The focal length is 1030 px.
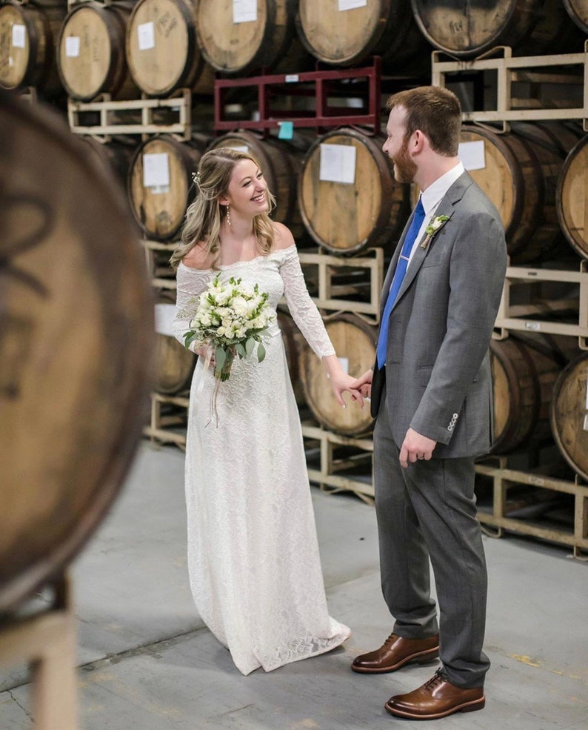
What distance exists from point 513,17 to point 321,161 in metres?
1.39

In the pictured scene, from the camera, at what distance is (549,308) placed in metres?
5.48

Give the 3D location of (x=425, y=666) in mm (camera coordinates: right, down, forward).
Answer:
(496, 1137, 3883)

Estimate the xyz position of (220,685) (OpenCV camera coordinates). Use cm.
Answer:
(-27, 118, 380)

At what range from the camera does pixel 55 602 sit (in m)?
1.32

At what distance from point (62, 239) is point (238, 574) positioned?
295 centimetres

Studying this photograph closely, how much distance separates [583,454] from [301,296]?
1714 millimetres

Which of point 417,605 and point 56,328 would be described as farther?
point 417,605

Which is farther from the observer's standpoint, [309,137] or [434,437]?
[309,137]

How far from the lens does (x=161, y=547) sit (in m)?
5.42

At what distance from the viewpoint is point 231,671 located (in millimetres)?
3928

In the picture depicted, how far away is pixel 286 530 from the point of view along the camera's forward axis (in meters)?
4.04

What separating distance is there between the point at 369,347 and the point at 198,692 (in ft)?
8.23

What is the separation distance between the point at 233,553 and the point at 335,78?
10.1 feet

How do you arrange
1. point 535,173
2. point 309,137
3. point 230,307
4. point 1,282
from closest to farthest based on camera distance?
point 1,282
point 230,307
point 535,173
point 309,137

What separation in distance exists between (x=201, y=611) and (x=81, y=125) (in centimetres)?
530

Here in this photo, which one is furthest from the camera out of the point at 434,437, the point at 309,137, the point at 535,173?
the point at 309,137

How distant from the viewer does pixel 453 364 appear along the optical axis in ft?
10.5

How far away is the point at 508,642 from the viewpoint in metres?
4.11

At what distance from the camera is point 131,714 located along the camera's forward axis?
3572mm

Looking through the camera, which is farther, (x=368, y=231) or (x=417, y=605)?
(x=368, y=231)

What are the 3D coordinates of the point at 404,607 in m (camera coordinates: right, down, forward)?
(0.41, 0.89, 3.78)

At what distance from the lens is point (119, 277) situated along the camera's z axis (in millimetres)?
1180
